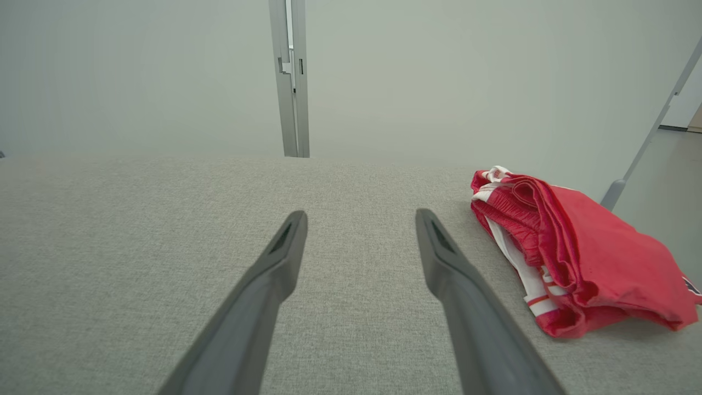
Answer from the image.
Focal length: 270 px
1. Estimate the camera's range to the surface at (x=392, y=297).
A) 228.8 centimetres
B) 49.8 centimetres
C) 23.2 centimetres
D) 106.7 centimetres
C)
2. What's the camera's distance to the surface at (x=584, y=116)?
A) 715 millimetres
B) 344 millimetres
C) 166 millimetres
A)
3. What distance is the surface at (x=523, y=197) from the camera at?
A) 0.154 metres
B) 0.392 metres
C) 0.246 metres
C)
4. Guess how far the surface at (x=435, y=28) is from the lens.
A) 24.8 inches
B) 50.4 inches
A)
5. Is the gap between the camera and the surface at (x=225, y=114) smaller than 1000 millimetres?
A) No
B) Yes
B)
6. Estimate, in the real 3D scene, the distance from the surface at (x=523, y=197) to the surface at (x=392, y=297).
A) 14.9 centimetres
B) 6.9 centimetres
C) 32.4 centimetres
A)
